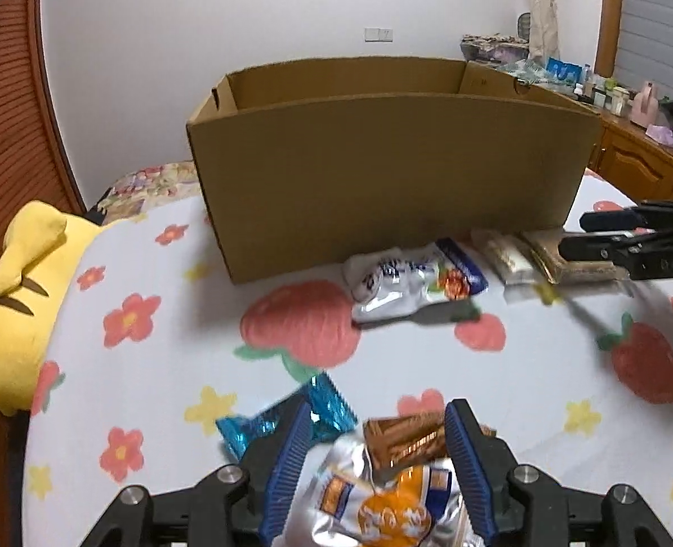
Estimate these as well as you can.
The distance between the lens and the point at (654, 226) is 18.6 centimetres.
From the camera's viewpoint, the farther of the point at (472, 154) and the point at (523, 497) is the point at (472, 154).
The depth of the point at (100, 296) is 25.0 centimetres.
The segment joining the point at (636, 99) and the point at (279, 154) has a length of 172.5 centimetres.
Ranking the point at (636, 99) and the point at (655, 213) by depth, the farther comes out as the point at (636, 99).
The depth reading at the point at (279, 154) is 18.5 centimetres.
